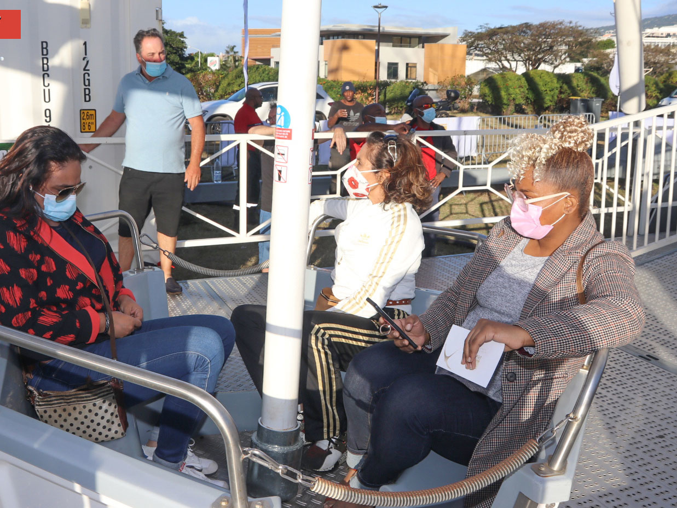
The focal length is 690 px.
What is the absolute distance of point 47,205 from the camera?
244 cm

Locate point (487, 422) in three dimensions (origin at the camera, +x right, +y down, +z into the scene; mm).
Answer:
(512, 579, 2385)

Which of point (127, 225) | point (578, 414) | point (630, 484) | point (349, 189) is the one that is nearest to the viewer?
point (578, 414)

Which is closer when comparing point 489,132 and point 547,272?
point 547,272

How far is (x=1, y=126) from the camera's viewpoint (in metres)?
5.16

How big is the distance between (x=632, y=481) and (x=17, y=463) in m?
2.37

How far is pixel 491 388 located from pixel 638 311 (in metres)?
0.60

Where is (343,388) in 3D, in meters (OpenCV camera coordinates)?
(0.02, 0.54, 2.77)

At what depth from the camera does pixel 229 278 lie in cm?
565

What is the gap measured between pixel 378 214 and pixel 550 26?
51.7 metres

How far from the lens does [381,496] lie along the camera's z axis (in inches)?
73.5

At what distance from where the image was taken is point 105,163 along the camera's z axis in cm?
541

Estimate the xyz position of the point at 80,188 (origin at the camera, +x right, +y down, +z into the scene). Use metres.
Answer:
(-0.98, -0.25, 2.60)

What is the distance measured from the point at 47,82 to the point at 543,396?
4.51 metres

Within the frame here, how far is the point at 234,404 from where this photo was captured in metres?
3.26

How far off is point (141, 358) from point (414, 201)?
150 centimetres

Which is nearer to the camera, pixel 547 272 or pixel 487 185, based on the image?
pixel 547 272

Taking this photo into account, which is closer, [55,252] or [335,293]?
[55,252]

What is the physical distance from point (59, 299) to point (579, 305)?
1729 mm

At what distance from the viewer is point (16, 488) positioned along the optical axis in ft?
6.35

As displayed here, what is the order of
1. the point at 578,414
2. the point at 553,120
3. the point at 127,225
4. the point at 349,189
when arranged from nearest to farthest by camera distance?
the point at 578,414
the point at 349,189
the point at 127,225
the point at 553,120

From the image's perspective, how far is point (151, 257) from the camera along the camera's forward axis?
5.87 meters

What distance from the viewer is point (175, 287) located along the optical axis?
17.1 ft
